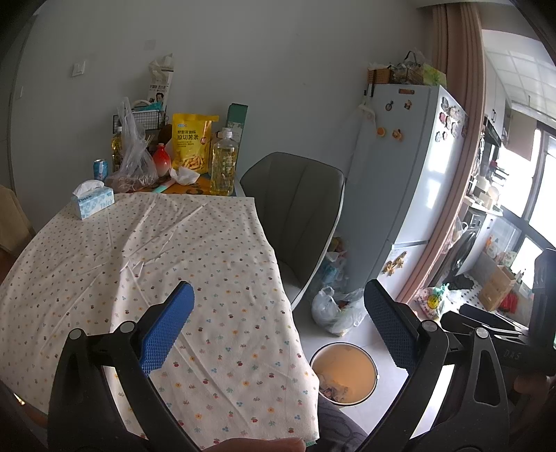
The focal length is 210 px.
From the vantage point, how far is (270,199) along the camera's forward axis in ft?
3.077

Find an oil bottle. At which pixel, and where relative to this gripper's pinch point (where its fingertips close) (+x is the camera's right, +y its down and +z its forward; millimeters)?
[223, 163], offset (-185, -236, 571)

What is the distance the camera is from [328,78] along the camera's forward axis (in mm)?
1016

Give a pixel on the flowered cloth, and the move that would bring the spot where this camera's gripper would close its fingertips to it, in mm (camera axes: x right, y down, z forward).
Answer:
(156, 264), offset (-243, 49, 246)

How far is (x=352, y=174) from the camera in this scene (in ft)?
4.233

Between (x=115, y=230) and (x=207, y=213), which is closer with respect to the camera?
(x=115, y=230)

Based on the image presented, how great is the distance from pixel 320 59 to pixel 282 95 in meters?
0.337

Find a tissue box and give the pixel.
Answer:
[92,200]

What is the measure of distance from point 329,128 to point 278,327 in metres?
1.165

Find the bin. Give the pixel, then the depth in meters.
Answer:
[317, 356], 0.598 meters

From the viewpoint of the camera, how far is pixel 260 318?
32.6 centimetres

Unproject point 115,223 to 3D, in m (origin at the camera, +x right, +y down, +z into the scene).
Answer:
(-0.440, 0.003, 0.458)

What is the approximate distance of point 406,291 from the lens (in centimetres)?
129.2

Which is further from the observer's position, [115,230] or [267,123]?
[267,123]

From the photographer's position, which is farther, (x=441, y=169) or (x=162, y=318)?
(x=441, y=169)

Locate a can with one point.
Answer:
(100, 169)

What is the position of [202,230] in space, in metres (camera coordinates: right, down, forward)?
(-0.193, 0.021, 0.523)

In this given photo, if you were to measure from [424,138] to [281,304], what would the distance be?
0.963 metres

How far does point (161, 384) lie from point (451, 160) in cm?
143.6

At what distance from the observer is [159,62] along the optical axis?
0.719 m

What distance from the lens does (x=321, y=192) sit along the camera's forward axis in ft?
2.735

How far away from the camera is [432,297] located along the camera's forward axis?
4.225 feet

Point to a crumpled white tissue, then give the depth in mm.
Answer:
[186, 175], 830 mm
